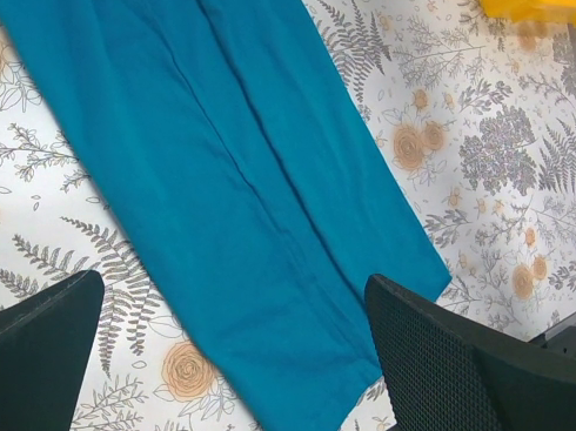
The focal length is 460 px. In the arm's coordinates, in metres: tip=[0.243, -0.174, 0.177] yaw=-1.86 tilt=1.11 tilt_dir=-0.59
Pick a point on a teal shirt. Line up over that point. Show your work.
Teal shirt: pixel (176, 59)
Spot straight below the gripper: (100, 289)
Offset right in the picture ≈ 0.041 m
Offset up in the picture ≈ 0.159 m
Picture right, in the arm's axes = (cos(yaw), sin(yaw)) = (cos(-1.86), sin(-1.86)) = (-0.285, -0.958)
Picture up, in the arm's axes = (-sin(yaw), cos(yaw)) = (0.958, -0.285)
Move = offset right × picture right + offset up × picture up = 0.041 × (-0.285, -0.958) + 0.159 × (0.958, -0.285) = (0.141, -0.085) m
New position = tip + move = (0.243, -0.174) + (0.141, -0.085) = (0.384, -0.259) m
Distance to move = √(0.141² + (-0.085)²) = 0.165 m
Already lined up (within 0.02 m)? 0.165 ≥ 0.02, so no
